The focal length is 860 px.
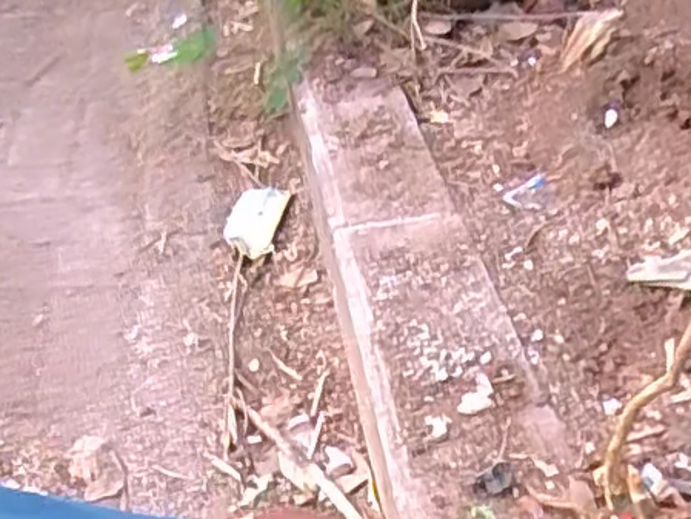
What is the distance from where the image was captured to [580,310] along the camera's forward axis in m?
0.871

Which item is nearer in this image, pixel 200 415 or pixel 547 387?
pixel 547 387

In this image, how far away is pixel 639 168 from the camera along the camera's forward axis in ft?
3.497

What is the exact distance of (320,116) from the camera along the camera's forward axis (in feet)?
4.010

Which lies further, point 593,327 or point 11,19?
point 11,19

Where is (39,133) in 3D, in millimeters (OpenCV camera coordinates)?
(-550, -225, 1516)

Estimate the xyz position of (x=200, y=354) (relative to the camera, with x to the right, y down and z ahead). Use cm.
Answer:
(-17.2, 11.2, 99.4)

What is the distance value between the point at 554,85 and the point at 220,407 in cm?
66.3

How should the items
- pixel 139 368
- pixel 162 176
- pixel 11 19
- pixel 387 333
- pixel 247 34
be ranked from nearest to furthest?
pixel 387 333
pixel 139 368
pixel 162 176
pixel 247 34
pixel 11 19

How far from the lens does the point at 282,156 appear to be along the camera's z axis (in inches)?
52.73

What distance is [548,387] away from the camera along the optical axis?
782mm

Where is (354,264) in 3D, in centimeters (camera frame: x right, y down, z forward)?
(0.8, 0.6, 91.9)

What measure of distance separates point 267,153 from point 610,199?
1.814 feet

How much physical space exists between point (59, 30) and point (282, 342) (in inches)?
47.91

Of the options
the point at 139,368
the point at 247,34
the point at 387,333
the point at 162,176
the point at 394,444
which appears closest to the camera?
the point at 394,444

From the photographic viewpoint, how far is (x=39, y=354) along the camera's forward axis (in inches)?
39.73

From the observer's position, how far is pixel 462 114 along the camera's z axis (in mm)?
1215

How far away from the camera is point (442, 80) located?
1287mm

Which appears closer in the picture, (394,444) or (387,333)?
(394,444)

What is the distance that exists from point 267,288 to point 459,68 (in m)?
0.468

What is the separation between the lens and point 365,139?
3.742ft

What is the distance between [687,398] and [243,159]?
2.595ft

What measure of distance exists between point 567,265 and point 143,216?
62.0cm
